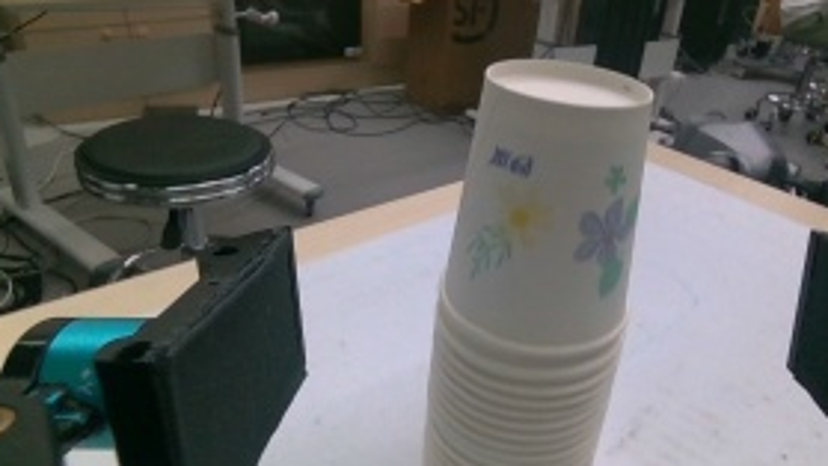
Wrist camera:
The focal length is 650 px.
Is the flowered cup near column 553, row 182 more than 10 cm wide, edge to edge? True or false?
=> false
What's the end-to-end length of the flowered cup near column 553, row 182? Give it in cm.
=> roughly 9.0 cm
How far away does the flowered cup near column 553, row 182 sit from the point where this was shot? Give it in cm.
=> roughly 19.0 cm
